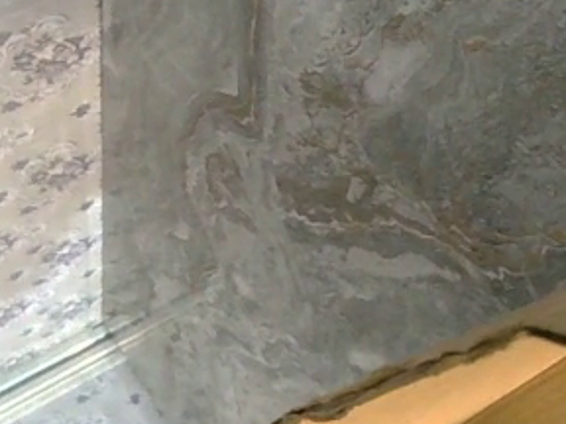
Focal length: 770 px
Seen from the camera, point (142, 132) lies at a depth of 0.481 meters.
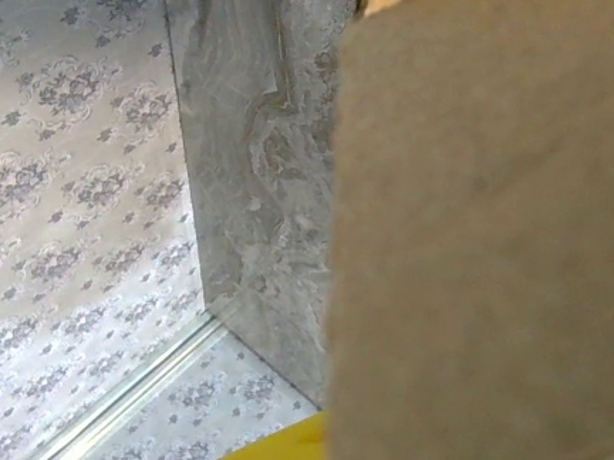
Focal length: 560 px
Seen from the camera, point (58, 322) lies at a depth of 0.615 meters.
